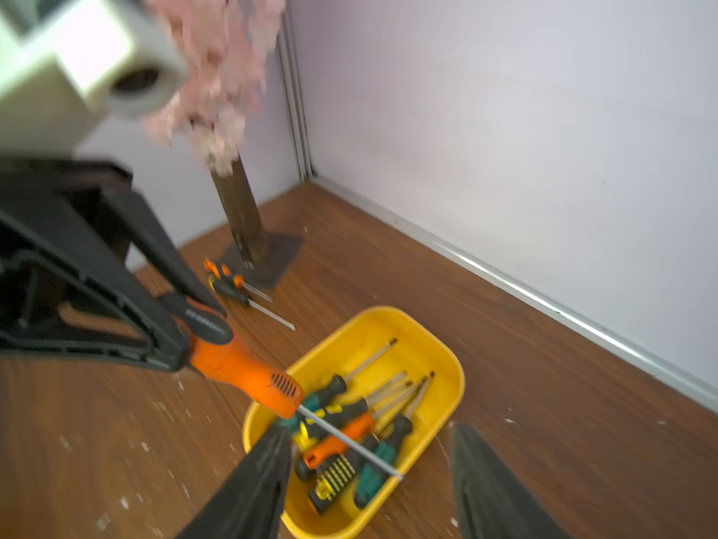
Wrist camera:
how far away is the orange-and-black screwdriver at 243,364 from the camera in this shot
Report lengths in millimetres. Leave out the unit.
149
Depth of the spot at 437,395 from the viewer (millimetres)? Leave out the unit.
415
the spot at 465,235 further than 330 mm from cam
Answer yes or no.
Yes.
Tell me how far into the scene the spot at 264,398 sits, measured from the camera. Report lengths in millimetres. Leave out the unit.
151
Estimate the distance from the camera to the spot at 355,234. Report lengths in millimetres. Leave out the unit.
697
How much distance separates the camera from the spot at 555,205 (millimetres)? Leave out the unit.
431
